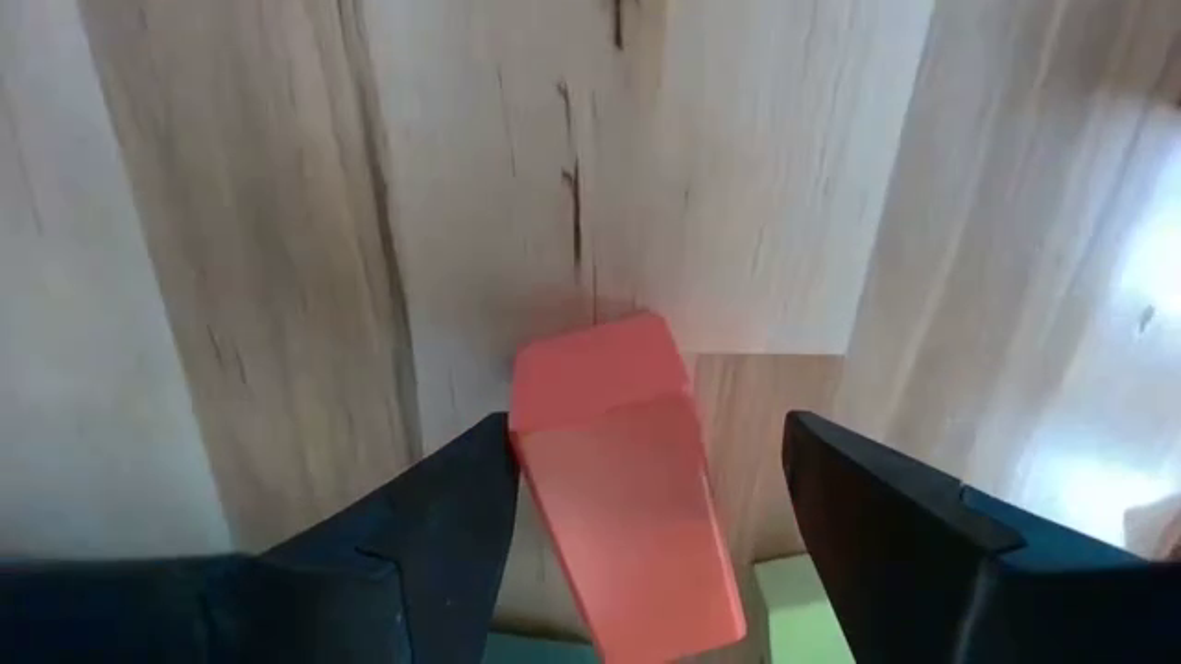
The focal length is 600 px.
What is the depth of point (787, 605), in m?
0.142
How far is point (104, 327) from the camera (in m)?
0.112
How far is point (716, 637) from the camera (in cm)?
11.4
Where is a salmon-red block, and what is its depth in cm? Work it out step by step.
Pixel: (619, 489)
Edge pixels: (545, 518), (707, 472)
Size in the image = sqrt((707 - 545)**2 + (518 - 472)**2) = 168 px
True size ~ 2.8 cm
Depth = focal length * true size / size in the image = 600 * 2.8 / 168 = 10.0 cm
